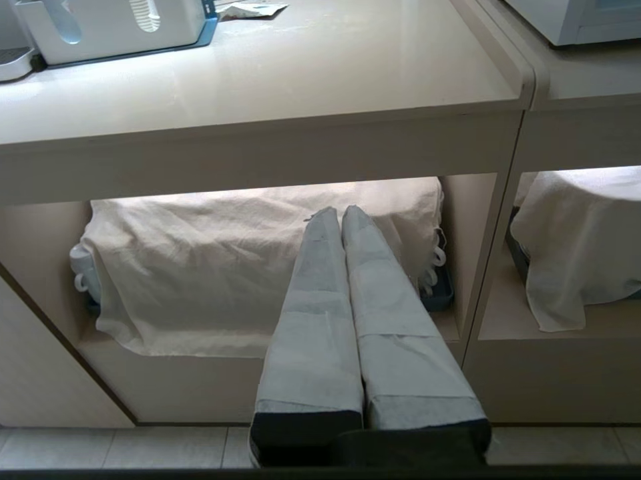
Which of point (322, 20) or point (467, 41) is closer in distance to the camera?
point (467, 41)

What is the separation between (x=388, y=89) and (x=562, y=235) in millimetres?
497

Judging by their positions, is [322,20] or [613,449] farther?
[613,449]

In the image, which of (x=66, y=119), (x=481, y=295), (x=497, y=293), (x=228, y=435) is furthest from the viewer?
(x=228, y=435)

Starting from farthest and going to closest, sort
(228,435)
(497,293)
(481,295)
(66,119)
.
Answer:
(228,435) > (497,293) > (481,295) > (66,119)

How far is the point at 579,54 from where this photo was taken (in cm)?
57.9

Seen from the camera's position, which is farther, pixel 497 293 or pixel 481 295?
pixel 497 293

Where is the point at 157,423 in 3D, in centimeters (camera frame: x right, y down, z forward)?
(-45.0, 50.7, 117.7)

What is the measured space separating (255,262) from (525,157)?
51.0 centimetres

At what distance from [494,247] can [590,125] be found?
22.0cm

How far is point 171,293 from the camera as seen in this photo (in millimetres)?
913

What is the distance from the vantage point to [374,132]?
1.778ft

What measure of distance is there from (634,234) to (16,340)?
122.2cm

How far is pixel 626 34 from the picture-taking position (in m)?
0.564

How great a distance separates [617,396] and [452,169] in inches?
30.76

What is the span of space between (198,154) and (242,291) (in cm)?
38.7

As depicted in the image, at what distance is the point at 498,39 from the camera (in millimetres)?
579

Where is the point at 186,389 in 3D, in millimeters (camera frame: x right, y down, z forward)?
(-322, 358, 1028)

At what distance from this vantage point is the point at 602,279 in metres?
0.838

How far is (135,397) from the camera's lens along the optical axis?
107.3 centimetres

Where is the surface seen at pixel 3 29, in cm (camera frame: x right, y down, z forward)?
(-58.4, -38.8, 77.9)

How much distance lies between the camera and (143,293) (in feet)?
2.994

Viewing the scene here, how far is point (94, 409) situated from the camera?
3.620 ft
